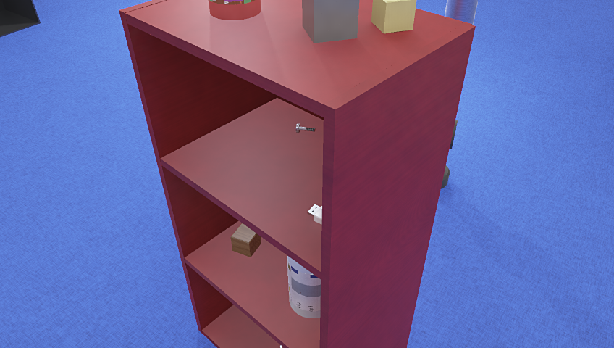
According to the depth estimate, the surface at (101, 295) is 89.6 centimeters from the camera.
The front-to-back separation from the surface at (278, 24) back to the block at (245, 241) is 23.3 centimeters.
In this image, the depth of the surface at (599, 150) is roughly 123.7 centimeters.
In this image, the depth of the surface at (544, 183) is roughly 113.8 centimeters.
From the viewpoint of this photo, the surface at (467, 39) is 45.3 centimeters away.
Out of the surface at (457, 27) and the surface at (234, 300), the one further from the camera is the surface at (234, 300).
